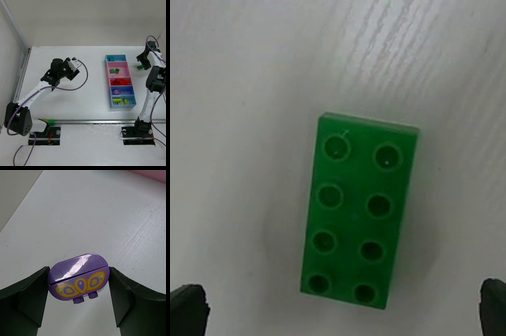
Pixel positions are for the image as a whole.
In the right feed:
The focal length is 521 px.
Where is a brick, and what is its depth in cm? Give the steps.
Pixel: (360, 227)
Opposite edges: (338, 299), (369, 119)
Span in pixels = sqrt((369 - 338)^2 + (299 - 119)^2) = 183 px
Real span ≈ 6.3 cm
Distance = focal length * real span / span in pixels = 521 * 6.3 / 183 = 17.9 cm
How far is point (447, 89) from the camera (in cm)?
16.4
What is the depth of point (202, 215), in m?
0.195
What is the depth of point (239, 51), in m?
0.171
